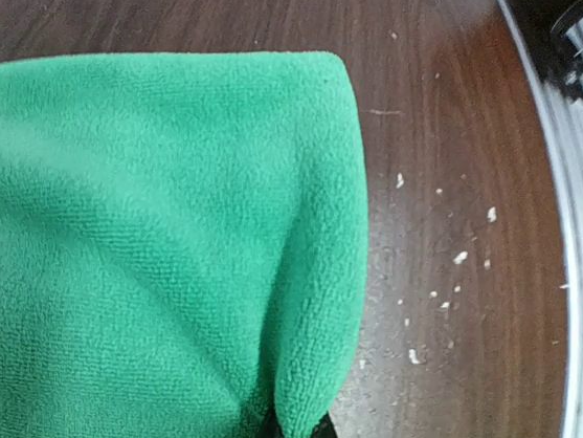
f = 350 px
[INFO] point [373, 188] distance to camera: 5.2 in
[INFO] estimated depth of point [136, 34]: 4.9 in
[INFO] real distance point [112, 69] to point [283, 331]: 3.7 in
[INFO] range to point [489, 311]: 5.1 in
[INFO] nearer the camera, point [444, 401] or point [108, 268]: Point [108, 268]
